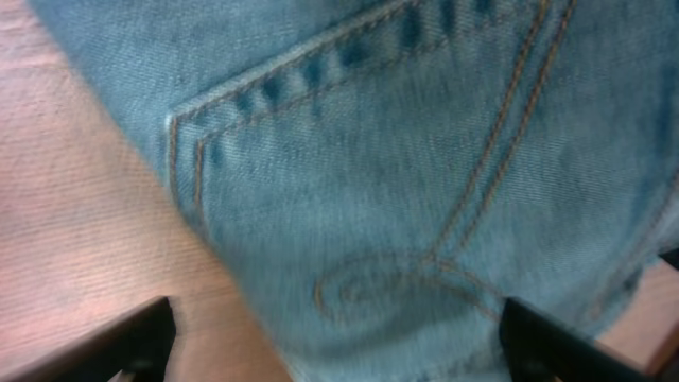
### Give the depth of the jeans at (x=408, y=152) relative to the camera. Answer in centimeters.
13.5 cm

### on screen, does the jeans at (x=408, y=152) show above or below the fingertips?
Above

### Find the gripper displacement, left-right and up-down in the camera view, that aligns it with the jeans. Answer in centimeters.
Right by 2.7 cm / up by 2.7 cm

